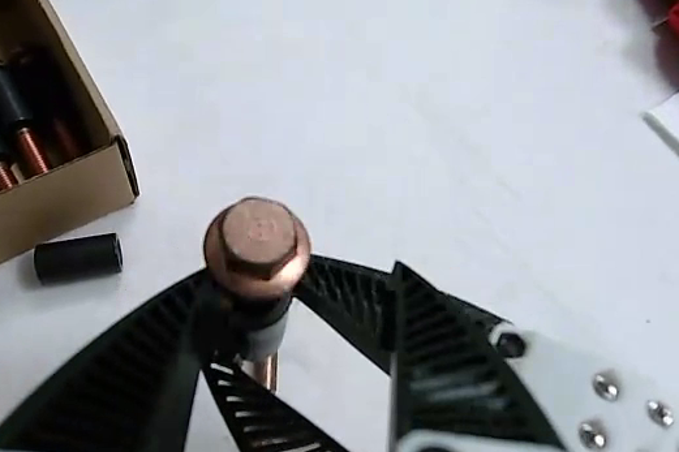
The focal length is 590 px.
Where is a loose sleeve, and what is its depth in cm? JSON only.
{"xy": [77, 259], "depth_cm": 26.1}
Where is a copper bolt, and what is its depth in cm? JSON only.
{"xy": [258, 240], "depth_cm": 11.3}
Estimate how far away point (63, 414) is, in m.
0.086
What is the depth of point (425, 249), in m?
0.284
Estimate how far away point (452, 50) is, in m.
0.352
